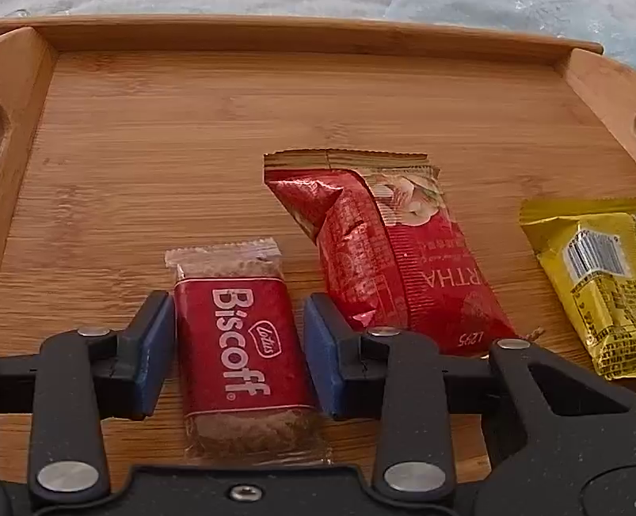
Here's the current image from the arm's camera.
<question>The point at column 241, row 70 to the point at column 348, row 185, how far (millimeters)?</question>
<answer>The distance is about 133 mm.</answer>
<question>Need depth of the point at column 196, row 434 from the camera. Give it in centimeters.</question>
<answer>I'd estimate 14.8 cm.</answer>
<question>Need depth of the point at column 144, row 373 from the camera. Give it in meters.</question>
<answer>Close to 0.103 m.</answer>
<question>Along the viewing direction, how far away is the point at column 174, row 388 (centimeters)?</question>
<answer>I'd say 16.2 cm.</answer>
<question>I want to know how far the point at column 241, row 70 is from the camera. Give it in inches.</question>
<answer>It's roughly 11.1 in from the lens.</answer>
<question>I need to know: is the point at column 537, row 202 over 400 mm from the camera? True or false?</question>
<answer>False.</answer>
